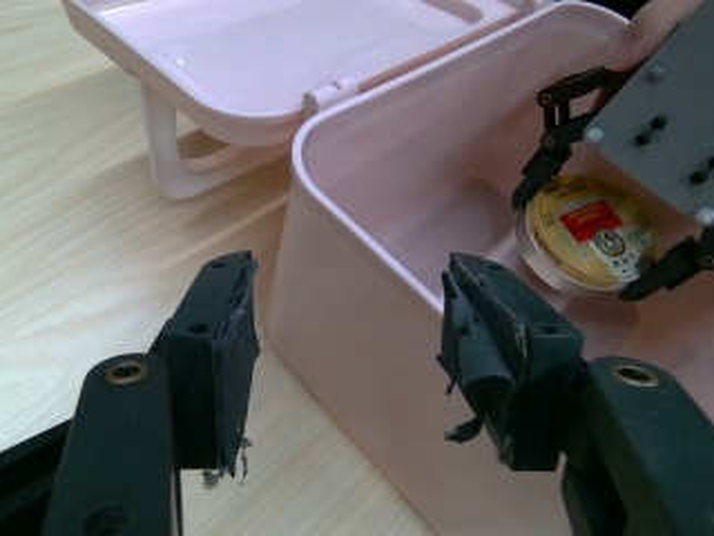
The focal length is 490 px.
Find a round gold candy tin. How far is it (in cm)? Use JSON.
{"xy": [583, 224], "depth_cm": 26.4}
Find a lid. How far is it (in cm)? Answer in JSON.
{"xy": [233, 59], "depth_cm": 23.4}
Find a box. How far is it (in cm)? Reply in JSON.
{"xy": [409, 157], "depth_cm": 24.5}
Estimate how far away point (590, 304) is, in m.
0.30
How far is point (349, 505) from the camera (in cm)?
21.7
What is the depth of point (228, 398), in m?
0.08
